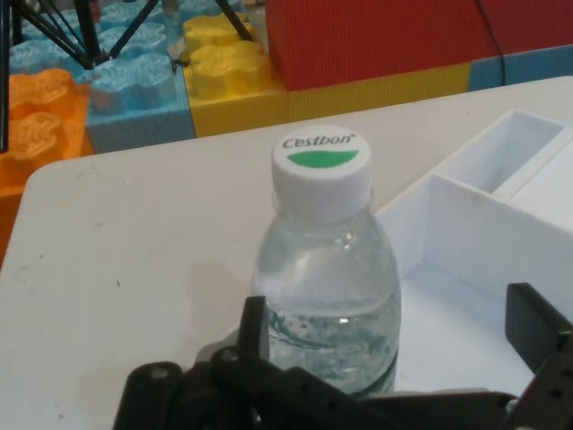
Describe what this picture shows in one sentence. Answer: A clear plastic bottle with a white Cestbon cap stands on a white table beside a white tray, with black gripper parts in front and large colourful toy-style blocks behind.
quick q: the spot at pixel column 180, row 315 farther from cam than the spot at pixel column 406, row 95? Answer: no
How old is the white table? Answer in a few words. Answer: Can't tell from the photo.
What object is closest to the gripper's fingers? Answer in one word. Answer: Bottle
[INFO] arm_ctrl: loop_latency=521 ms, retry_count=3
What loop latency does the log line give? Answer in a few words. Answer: 521 ms
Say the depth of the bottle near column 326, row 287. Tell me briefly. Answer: About 178 mm from the camera.
